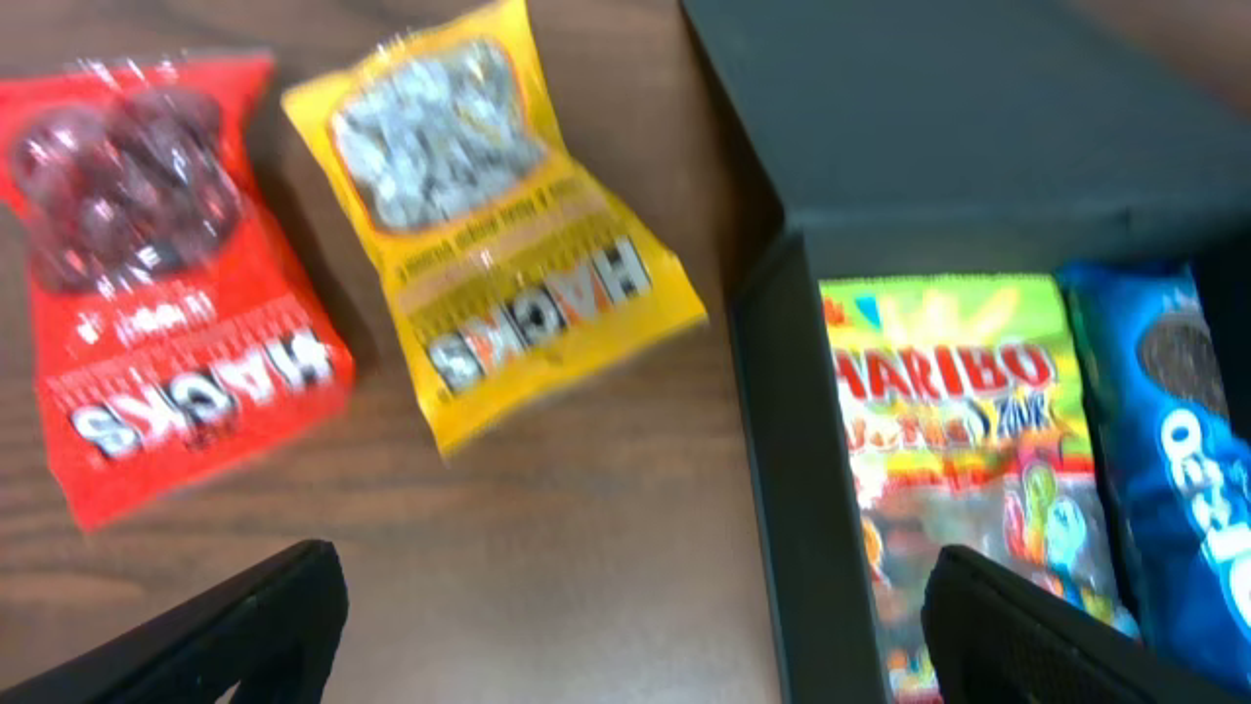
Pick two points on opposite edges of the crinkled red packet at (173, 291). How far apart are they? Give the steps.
Real size ≈ 15.5 cm
Endpoints: (122, 61), (214, 473)
Size in the image = √((214 - 122)² + (473 - 61)²) = 422 px
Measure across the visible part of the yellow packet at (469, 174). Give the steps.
Real size ≈ 15.7 cm
Endpoints: (402, 40), (571, 379)
Size in the image = √((571 - 402)² + (379 - 40)²) = 379 px
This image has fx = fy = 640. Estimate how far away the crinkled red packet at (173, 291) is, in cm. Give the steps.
Depth = focal length × real size / size in the image = 640 × 15.5 / 422 = 23.5 cm
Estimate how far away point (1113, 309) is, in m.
0.250
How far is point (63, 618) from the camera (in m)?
0.220
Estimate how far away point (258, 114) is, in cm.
27.1
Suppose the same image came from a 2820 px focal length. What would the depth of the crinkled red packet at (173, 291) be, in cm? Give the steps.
Depth = focal length × real size / size in the image = 2820 × 15.5 / 422 = 103.6 cm
